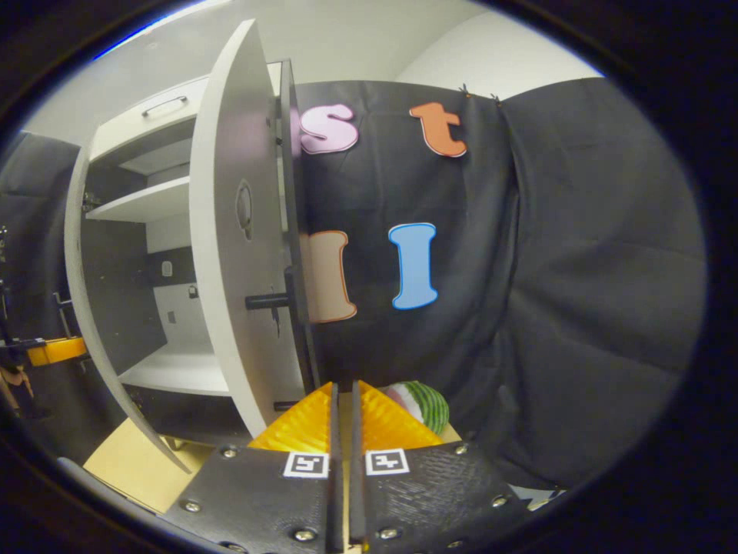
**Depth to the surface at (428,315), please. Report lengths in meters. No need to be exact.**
0.61

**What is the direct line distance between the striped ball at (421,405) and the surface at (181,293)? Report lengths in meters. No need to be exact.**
0.61

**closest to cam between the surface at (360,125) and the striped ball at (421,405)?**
striped ball at (421,405)

